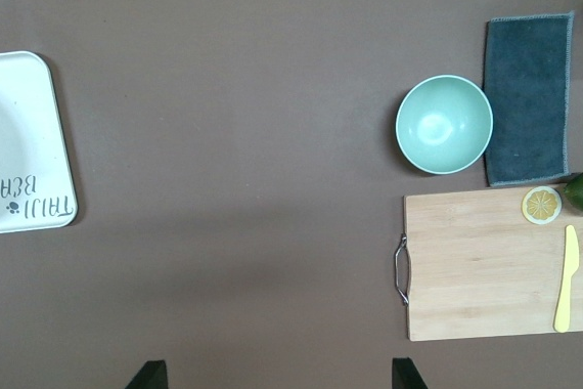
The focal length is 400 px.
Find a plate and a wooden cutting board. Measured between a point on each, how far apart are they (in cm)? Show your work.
Plate: at (26, 192), depth ≈ 62.2 cm
Wooden cutting board: at (485, 266), depth ≈ 61.5 cm
Difference in the image plane ≈ 73.3 cm
Depth difference = 62.2 - 61.5 = 0.7 cm
Distance = √(difference in the image plane² + depth difference²) = √(73.3² + 0.7²) = 73.3 cm
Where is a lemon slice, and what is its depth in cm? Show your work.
Position in the image: (542, 203)
Edges: (522, 205), (561, 205)
Apparent size = 561 - 522 = 39 px
Physical size ≈ 5.8 cm
Depth = focal length × physical size / apparent size = 400 × 5.8 / 39 = 59.5 cm
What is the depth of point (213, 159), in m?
0.608
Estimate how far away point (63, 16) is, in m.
0.579
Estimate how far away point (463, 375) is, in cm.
65.5
